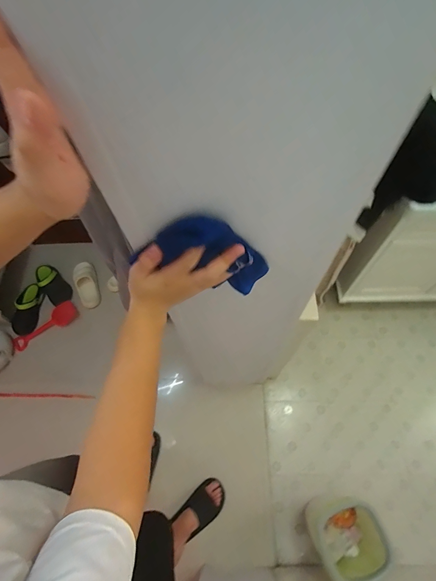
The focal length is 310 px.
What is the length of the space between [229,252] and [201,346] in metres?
1.014

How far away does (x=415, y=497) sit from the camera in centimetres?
127.0

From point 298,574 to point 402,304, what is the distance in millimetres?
1222

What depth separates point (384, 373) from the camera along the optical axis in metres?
1.499

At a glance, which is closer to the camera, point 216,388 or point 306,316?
point 306,316

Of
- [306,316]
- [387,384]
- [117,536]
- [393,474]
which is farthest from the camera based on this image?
[387,384]

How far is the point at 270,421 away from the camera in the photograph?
1.439 m

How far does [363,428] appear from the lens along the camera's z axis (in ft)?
4.579

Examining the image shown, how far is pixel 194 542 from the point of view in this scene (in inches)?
46.42

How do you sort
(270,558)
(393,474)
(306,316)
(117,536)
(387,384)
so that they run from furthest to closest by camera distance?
(387,384) > (393,474) > (270,558) > (306,316) > (117,536)

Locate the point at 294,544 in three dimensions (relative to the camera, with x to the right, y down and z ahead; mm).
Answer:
(295, 976, 1214)

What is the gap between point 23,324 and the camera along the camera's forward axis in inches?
60.98

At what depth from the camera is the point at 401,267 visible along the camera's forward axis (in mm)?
1227

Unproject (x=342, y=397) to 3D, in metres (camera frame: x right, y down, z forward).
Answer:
(0.608, 0.520, 1.527)

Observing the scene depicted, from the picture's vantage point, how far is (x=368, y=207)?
0.877 meters

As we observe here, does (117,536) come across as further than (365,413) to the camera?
No

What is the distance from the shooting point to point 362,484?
4.257 feet

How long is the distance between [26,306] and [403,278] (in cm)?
172.6

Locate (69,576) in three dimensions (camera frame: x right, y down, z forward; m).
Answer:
(-0.123, 0.237, 0.265)

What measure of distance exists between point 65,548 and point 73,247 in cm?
164.2

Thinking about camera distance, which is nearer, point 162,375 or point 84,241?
point 162,375

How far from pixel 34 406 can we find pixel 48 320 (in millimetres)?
392

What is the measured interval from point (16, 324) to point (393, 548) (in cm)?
184.5
